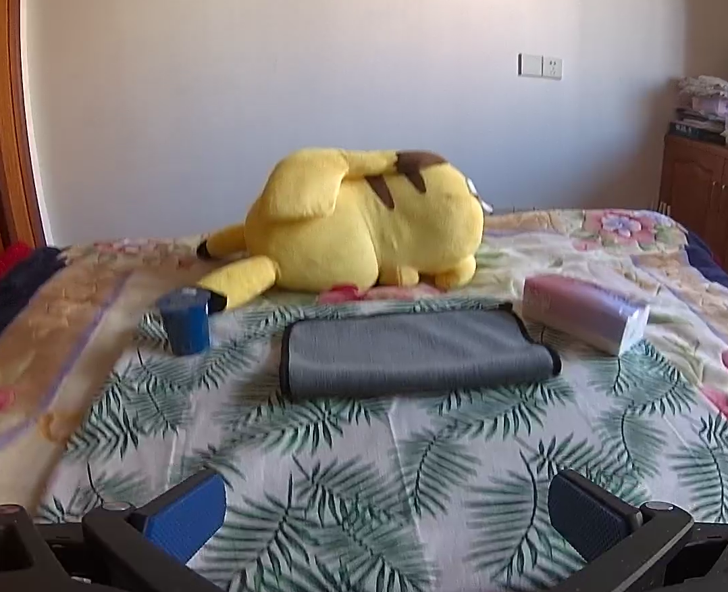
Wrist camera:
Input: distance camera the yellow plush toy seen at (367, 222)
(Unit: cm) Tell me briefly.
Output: About 79.5 centimetres from the camera.
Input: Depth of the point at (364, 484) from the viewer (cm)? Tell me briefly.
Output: The point at (364, 484) sits about 38.8 centimetres away.
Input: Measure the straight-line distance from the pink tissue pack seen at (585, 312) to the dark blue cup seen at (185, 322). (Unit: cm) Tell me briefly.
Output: I'd say 49.0 centimetres.
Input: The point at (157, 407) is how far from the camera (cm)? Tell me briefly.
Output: Looks like 49.3 centimetres.
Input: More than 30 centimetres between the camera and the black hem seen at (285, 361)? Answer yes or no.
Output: yes
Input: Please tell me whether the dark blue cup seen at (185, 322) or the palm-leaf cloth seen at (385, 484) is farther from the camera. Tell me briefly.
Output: the dark blue cup
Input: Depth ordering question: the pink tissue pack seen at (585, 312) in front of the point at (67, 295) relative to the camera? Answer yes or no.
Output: yes
